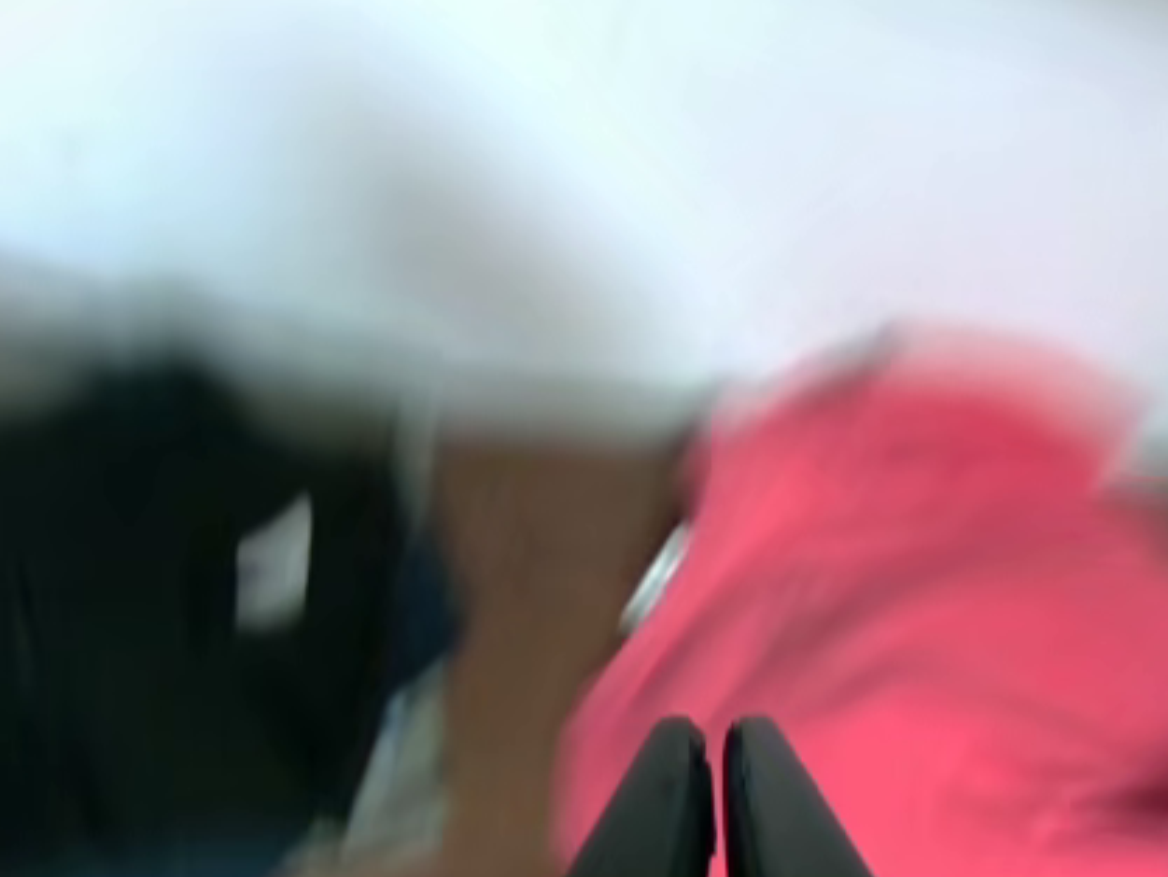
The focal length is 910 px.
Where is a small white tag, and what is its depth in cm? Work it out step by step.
Location: (278, 547)
Endpoints: (274, 519), (274, 631)
Span in the image = 631 − 519 = 112 px
Physical span ≈ 4.8 cm
Distance = focal length × physical span ÷ span in the image = 910 × 4.8 ÷ 112 = 39.0 cm
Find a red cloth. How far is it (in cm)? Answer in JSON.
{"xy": [939, 502], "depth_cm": 56.4}
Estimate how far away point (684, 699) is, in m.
0.494
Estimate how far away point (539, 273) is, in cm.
46.9
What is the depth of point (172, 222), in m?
0.420
